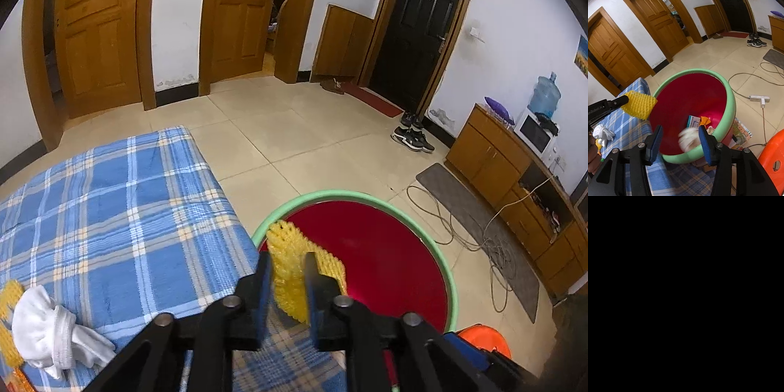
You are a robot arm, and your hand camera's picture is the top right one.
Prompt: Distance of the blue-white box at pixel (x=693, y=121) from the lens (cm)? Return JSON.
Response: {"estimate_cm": 38.4}

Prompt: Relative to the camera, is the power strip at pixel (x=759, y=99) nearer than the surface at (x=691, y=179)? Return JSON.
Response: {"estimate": false}

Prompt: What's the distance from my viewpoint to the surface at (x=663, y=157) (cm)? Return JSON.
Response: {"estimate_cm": 13.5}

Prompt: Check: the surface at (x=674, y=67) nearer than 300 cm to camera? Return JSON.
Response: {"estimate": true}

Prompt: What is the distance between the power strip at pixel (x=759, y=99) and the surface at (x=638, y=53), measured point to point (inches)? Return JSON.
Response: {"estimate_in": 73.9}

